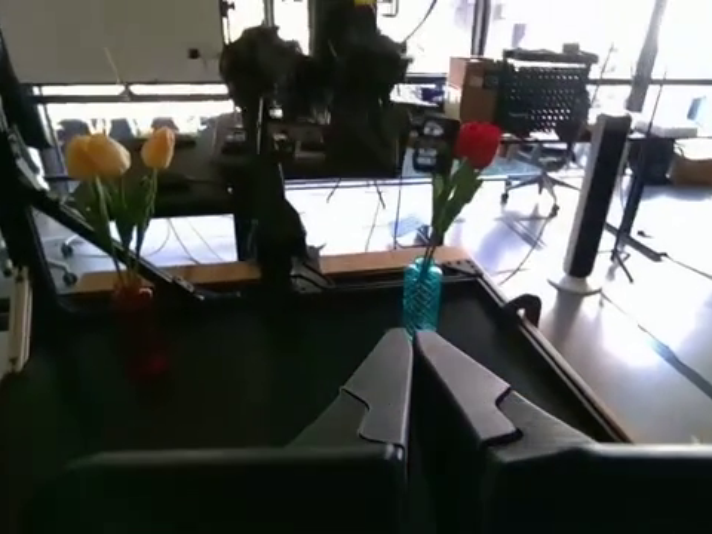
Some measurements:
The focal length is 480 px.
- closer to camera (pixel (641, 334) vs pixel (333, 206)): pixel (641, 334)
- distance pixel (138, 95) to pixel (641, 334) (m): 3.1
- nearer of pixel (138, 95) and pixel (533, 109): pixel (533, 109)
- camera depth of pixel (622, 295) (m): 2.6
- depth to pixel (85, 27) (m): 2.7
- range to pixel (66, 120) (m): 3.0
- pixel (66, 120) to pixel (622, 295) dist (m): 3.4
- pixel (85, 27) to pixel (333, 206) straight line (m): 1.8
